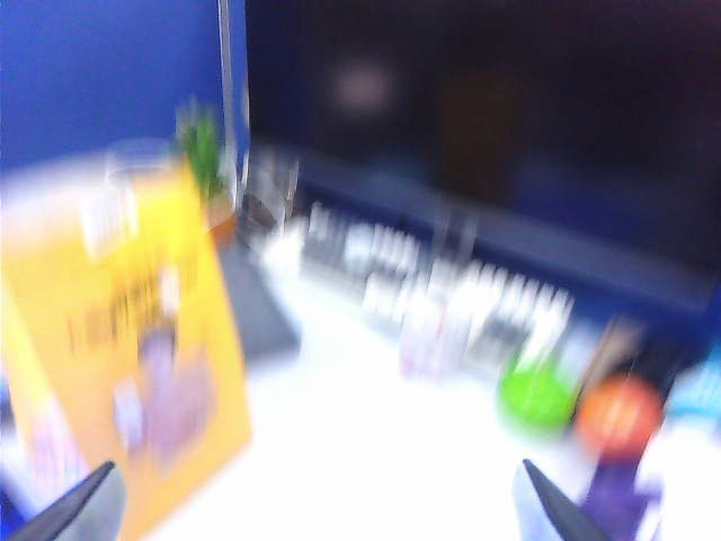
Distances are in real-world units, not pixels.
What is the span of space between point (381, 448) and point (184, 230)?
301mm

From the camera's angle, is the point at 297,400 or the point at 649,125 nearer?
the point at 649,125

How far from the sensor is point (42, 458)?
37.7cm

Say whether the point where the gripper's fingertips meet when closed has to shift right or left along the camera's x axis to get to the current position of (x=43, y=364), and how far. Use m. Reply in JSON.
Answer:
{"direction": "left", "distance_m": 0.186}

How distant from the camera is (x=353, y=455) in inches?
20.37

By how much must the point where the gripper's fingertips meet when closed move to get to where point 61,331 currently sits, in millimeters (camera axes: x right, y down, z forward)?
(-178, 1, 219)

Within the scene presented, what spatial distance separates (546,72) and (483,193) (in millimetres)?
142

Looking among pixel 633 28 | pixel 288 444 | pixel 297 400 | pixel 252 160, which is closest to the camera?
pixel 633 28

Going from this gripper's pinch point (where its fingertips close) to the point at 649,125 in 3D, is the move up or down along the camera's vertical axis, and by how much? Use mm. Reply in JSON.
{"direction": "up", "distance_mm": 166}

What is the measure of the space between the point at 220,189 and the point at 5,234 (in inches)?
20.04

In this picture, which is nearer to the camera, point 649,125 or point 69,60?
point 649,125

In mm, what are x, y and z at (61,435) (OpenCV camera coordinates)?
(-202, 110, 341)

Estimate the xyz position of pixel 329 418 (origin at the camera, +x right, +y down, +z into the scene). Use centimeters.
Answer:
(-4.1, 16.3, 55.8)

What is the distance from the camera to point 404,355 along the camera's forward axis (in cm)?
59.6

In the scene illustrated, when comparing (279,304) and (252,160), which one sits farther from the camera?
(252,160)

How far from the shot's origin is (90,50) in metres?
0.713

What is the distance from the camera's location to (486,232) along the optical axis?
605 millimetres

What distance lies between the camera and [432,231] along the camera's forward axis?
79.6cm

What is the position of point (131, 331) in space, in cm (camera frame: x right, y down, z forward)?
(-16.2, 4.3, 35.4)

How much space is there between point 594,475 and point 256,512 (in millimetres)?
314

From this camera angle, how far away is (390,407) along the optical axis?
579 mm

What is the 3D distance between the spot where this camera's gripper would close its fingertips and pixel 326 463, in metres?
0.440

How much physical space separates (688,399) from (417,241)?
420 millimetres

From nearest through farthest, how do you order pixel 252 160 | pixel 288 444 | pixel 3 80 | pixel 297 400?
pixel 288 444 < pixel 297 400 < pixel 3 80 < pixel 252 160

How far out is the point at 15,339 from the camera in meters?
0.312

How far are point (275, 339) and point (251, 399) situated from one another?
87 mm

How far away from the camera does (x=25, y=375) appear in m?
0.330
